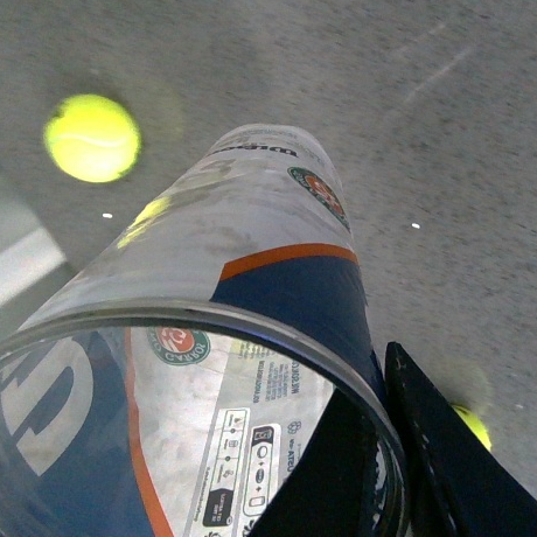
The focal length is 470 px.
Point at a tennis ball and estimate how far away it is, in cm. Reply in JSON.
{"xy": [91, 134], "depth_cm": 34.5}
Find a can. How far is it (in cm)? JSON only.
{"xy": [208, 286], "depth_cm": 6.9}
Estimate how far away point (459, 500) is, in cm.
6.1
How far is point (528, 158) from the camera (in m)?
0.314
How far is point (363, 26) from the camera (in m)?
0.303
